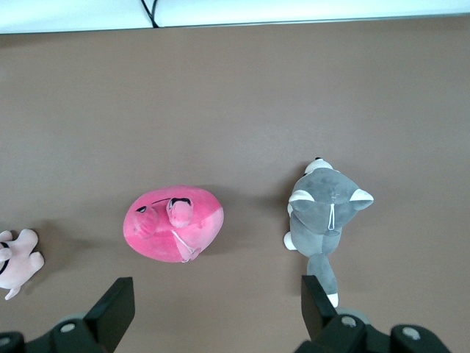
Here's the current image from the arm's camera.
[INFO] width (the pink toy at <173, 224>): 18.0 centimeters
[INFO] deeper object, the grey-and-white plush dog at <327, 209> vs the small pale pink-and-white plush at <17, 262>: The small pale pink-and-white plush
[INFO] direct distance the grey-and-white plush dog at <327, 209>–the pink toy at <173, 224>: 25.1 centimeters
